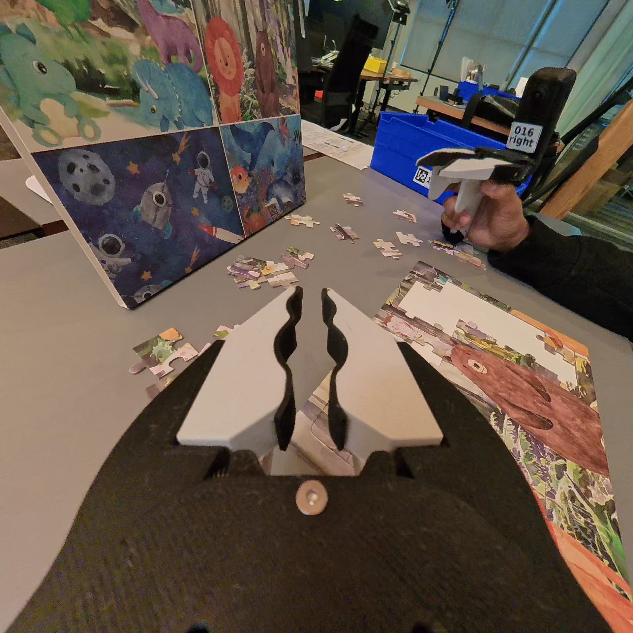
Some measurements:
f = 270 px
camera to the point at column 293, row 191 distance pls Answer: roughly 38.0 centimeters
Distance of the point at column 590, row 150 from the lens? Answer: roughly 196.9 centimeters
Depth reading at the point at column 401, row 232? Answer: roughly 42.0 centimeters
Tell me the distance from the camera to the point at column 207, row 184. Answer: roughly 25.2 centimeters
